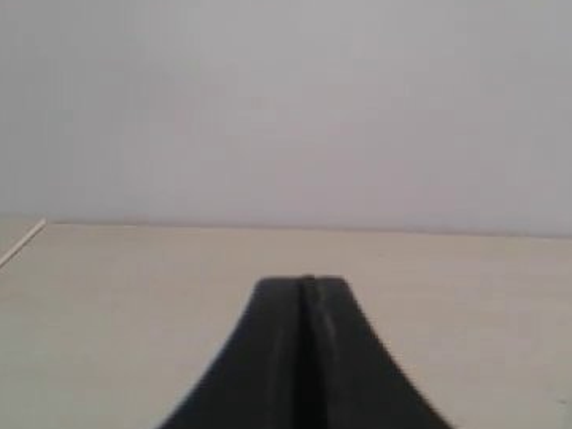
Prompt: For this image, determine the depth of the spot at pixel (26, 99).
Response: About 28.4 in.

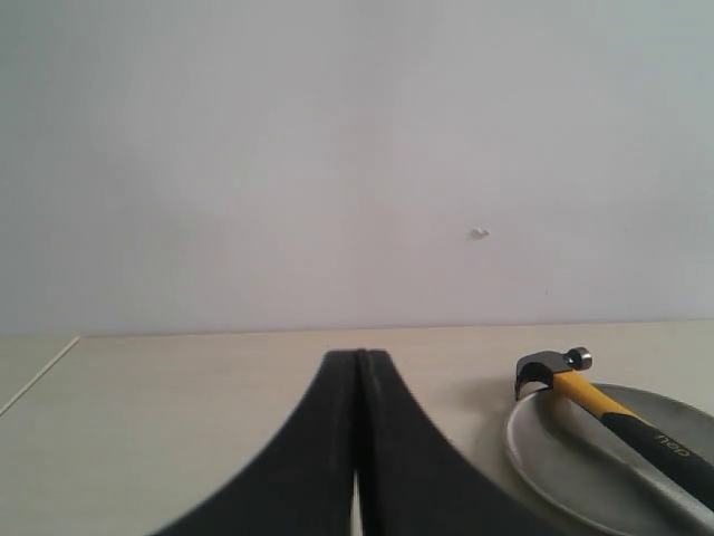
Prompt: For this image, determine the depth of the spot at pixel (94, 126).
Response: About 24.8 in.

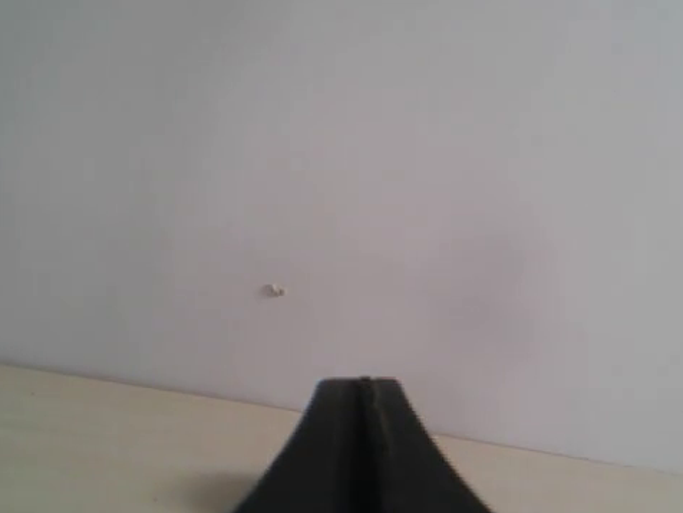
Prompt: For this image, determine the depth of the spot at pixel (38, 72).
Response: About 23.4 in.

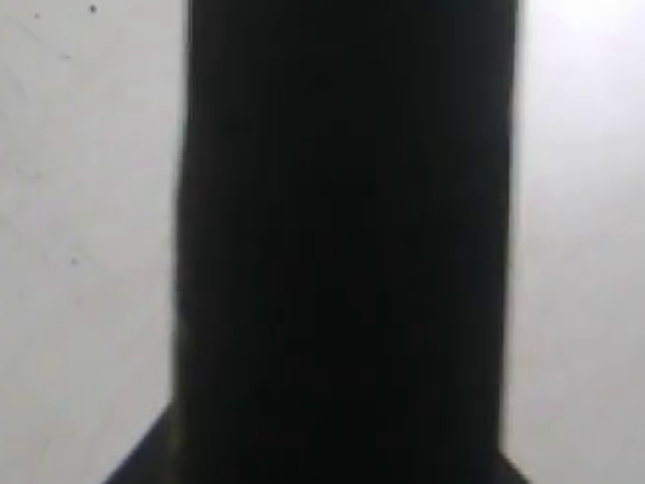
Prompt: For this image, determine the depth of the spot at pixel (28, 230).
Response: About 8.0 in.

